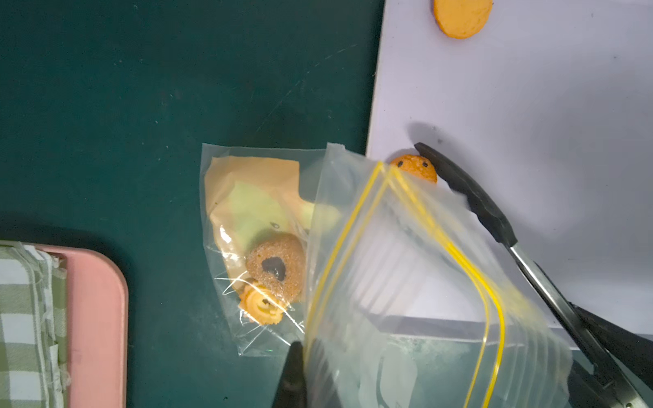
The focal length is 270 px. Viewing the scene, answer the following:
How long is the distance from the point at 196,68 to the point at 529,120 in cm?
25.4

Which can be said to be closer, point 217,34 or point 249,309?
point 217,34

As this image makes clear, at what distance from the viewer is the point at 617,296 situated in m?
0.261

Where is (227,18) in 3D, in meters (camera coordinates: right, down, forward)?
(-0.070, -0.122, 0.189)

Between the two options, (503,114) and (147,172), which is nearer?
(147,172)

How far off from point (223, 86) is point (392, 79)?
4.88 inches

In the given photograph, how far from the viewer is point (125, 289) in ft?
0.659

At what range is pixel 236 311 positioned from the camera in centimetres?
22.3

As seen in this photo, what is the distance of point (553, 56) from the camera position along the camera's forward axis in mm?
220

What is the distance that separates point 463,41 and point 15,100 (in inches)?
12.86

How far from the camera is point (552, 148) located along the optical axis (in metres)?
0.232

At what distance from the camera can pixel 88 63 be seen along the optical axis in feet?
0.596

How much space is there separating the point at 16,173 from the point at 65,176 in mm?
36

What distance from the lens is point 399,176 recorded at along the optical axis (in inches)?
8.34

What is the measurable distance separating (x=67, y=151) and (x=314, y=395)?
23.8 centimetres

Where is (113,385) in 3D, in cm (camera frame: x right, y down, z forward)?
(-17.8, 14.3, 21.5)

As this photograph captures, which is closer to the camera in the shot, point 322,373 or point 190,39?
point 322,373

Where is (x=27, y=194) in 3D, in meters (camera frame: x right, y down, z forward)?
(-0.227, -0.007, 0.190)

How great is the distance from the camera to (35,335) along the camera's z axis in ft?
0.646

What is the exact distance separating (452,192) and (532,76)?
10.1 cm

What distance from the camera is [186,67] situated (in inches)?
7.49
